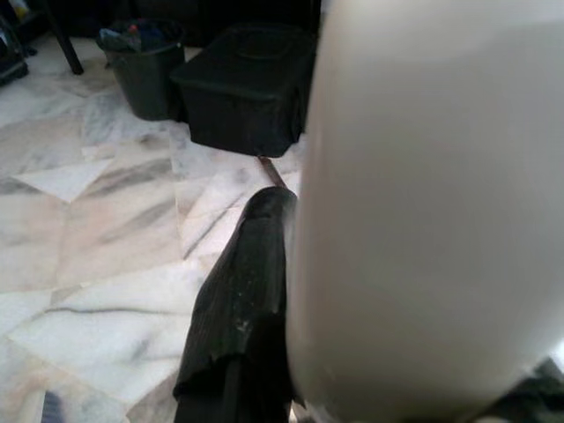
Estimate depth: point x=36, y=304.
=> 84.8 centimeters
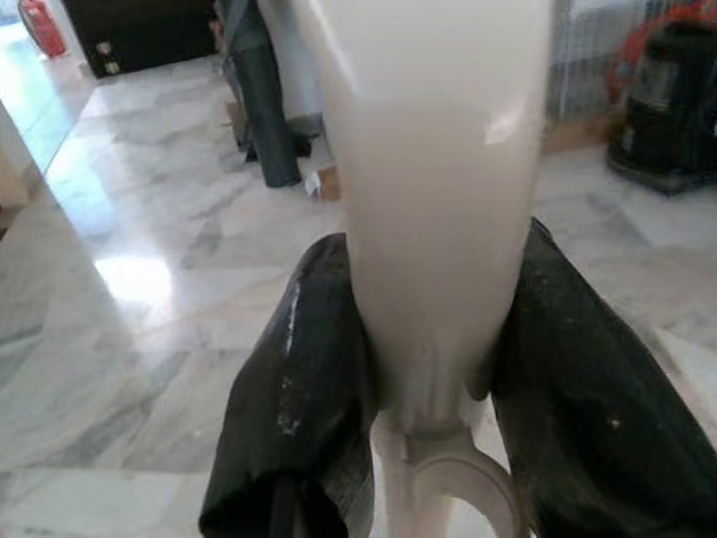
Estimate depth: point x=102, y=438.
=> 101.9 centimeters
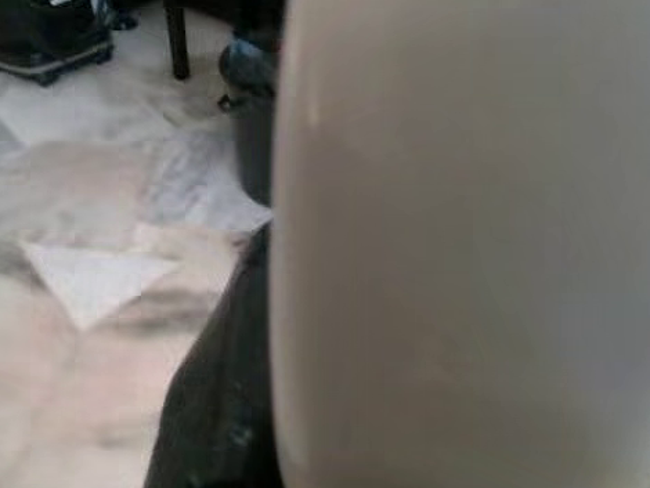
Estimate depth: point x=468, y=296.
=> 6.3 centimeters
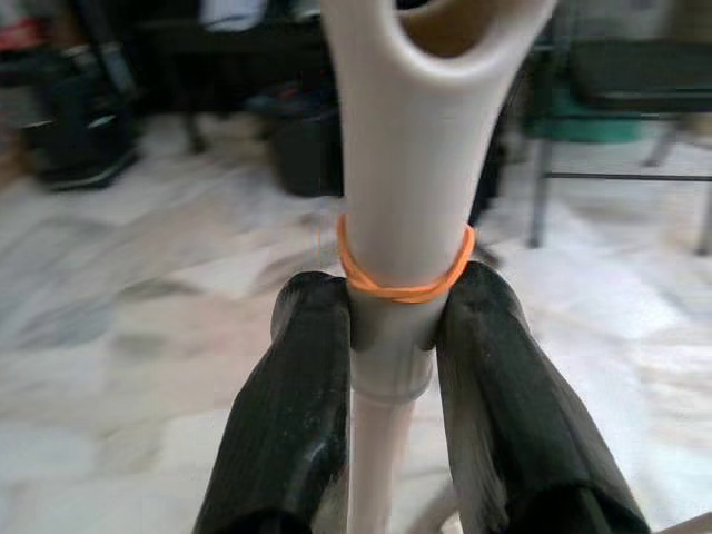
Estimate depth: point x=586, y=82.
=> 95.1 centimeters
